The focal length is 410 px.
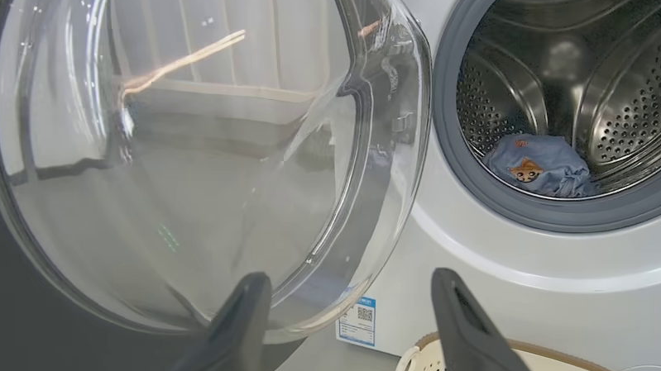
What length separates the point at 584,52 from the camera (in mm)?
665

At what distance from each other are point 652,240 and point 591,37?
39.0 cm

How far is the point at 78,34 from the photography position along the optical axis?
0.606ft

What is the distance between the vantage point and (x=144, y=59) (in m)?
0.204

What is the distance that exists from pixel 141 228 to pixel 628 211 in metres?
0.484

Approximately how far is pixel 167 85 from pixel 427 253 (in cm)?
41.2

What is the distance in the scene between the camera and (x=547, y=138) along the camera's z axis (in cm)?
57.8

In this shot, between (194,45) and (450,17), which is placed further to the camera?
(450,17)

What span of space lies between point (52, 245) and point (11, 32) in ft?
0.312

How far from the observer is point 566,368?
1.577 ft

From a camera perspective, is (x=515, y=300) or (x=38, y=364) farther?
(x=515, y=300)

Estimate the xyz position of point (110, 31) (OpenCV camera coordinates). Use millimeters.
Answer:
(-100, -70, 192)

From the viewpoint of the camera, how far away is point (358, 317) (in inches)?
25.14

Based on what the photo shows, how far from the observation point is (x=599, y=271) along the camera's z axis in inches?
18.21

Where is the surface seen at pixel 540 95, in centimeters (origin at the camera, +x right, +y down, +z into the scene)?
(38.9, -16.7, 72.1)

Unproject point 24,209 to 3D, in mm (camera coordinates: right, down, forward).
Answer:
(-137, 11, 185)

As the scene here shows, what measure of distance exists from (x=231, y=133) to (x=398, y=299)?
433 mm

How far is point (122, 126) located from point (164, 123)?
2.0cm

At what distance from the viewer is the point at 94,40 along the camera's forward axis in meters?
0.189

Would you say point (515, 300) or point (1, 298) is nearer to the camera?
point (1, 298)

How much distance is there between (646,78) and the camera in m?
0.625
